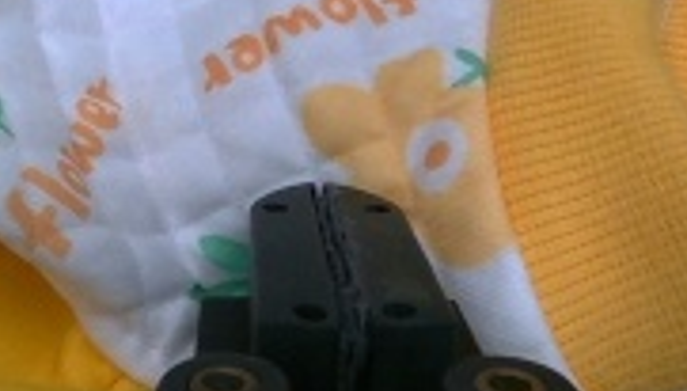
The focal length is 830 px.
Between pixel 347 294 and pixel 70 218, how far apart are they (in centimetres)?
4.8

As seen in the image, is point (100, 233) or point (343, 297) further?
point (100, 233)

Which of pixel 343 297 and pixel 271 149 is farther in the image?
pixel 271 149

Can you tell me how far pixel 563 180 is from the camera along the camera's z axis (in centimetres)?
10.1

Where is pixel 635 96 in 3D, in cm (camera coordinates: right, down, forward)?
(3.3, -1.1, 9.9)

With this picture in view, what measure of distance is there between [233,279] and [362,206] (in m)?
0.02

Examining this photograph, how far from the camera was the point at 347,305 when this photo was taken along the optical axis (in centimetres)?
8.5

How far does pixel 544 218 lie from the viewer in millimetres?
101

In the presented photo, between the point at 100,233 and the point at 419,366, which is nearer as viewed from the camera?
the point at 419,366

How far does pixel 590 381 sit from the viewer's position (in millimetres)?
97

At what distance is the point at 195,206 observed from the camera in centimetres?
11.5

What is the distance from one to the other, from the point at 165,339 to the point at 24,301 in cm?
2.2

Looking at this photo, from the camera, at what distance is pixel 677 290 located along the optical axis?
0.10m

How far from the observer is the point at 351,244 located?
93mm

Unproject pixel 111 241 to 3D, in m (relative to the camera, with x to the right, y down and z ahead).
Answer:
(-0.031, 0.006, 0.107)

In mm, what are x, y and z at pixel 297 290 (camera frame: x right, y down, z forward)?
(-5, 10, 84)

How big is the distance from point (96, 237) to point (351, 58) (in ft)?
0.14

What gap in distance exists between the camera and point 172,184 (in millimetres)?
115

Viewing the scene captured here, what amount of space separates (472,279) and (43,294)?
5.9 centimetres

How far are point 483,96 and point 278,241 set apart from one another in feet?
0.14

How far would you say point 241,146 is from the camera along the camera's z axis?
11.7cm
